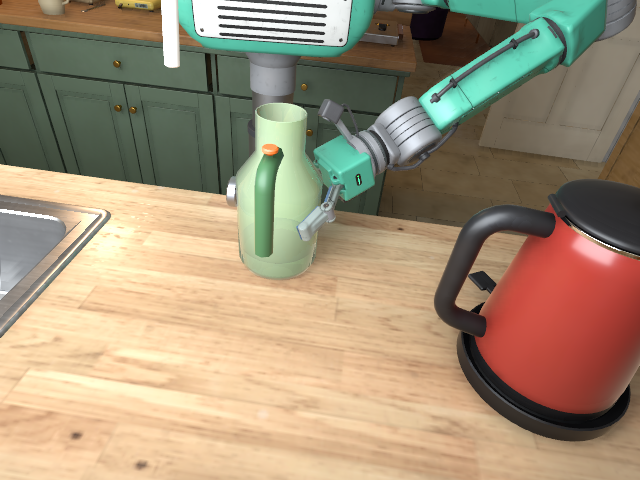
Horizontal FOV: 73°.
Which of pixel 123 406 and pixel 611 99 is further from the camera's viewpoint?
pixel 611 99

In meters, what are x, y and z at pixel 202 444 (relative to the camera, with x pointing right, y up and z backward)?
(-0.109, -0.191, -0.402)

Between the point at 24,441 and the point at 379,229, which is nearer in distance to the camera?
the point at 24,441

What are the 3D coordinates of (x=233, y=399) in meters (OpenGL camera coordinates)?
(-0.088, -0.163, -0.440)

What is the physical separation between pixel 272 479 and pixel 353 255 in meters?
0.333

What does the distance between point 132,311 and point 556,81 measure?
319.5 centimetres

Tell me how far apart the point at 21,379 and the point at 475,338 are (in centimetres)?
48.4

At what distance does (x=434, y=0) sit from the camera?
798mm

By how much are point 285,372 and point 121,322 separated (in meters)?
0.205

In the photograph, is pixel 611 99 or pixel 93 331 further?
pixel 611 99

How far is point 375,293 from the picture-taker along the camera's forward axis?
0.580m

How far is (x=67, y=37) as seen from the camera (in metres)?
1.646

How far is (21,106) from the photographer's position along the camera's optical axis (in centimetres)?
184.8

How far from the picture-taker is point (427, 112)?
23.32 inches

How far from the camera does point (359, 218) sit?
0.719m

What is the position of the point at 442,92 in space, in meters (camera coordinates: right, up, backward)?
(0.163, 0.196, -0.573)

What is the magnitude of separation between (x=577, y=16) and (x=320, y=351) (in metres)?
0.540

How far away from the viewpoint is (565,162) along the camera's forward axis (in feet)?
10.263

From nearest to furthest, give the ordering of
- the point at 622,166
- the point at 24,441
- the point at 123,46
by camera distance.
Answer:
the point at 24,441
the point at 123,46
the point at 622,166

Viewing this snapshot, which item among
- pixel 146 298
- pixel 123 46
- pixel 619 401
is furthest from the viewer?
pixel 123 46

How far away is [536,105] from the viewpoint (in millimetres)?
3000

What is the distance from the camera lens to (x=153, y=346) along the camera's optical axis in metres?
0.484

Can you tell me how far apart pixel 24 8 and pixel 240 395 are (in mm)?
1975
